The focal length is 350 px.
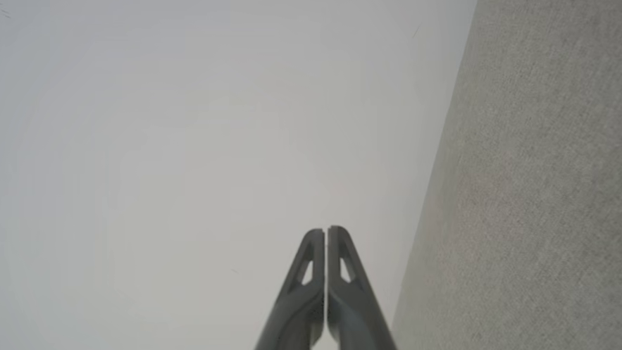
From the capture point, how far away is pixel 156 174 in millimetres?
604

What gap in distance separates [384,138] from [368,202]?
131mm

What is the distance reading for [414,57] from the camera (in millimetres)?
549

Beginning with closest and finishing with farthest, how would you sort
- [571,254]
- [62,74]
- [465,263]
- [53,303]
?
1. [571,254]
2. [465,263]
3. [62,74]
4. [53,303]

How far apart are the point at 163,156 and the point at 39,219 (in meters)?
0.262

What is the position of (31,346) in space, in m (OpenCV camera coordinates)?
(-0.617, 0.378, 0.761)

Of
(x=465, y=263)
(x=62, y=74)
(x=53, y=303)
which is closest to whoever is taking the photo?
(x=465, y=263)

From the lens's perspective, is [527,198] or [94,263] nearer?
[527,198]

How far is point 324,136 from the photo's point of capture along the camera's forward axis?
60.0 cm

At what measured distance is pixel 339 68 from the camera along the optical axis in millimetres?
552

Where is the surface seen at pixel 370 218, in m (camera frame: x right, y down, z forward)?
(0.117, 0.085, 0.684)

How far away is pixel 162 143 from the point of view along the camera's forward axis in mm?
580

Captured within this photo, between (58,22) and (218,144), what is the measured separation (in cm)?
27.6

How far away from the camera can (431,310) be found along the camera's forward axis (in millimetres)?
378

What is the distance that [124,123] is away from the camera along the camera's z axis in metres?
0.560

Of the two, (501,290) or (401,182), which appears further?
(401,182)

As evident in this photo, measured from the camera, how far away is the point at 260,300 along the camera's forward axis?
0.757 metres

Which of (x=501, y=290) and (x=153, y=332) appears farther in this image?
(x=153, y=332)

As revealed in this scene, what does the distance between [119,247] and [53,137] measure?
0.228 metres

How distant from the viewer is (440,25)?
0.525 m

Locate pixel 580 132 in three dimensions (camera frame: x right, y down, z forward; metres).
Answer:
(0.143, -0.023, 0.178)

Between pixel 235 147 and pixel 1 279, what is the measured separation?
0.547m

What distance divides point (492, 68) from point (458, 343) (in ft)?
0.798
